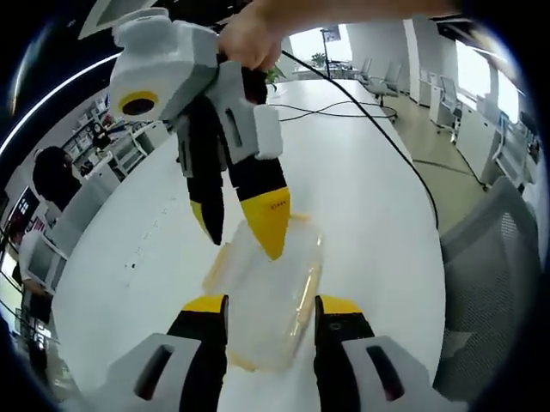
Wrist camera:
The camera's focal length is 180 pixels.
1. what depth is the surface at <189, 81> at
7.5 cm
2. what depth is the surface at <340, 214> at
29.5 cm
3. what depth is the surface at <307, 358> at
16.2 cm
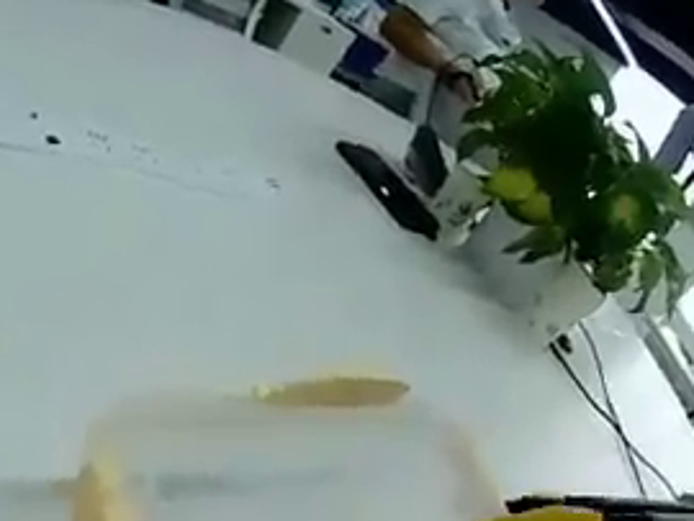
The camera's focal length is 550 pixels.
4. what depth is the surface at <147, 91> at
50.0 cm
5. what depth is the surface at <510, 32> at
148.7 cm
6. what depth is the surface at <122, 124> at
41.1 cm
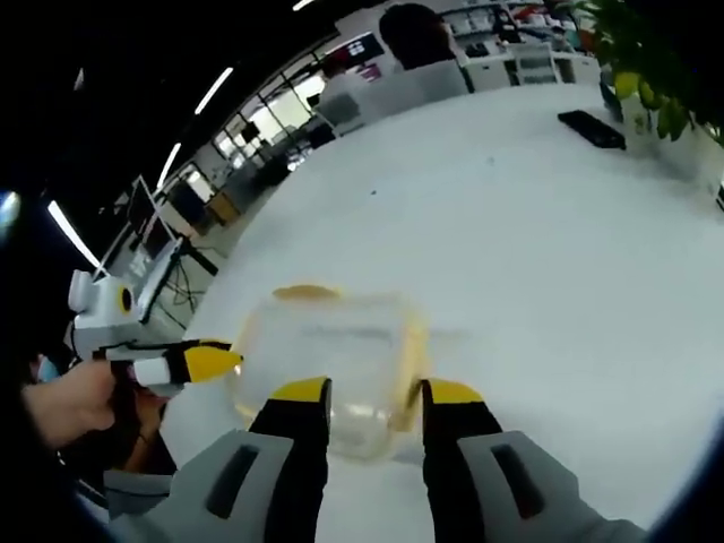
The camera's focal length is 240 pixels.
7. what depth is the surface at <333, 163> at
66.7 cm
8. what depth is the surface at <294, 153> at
439.3 cm
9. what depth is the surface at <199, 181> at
432.2 cm
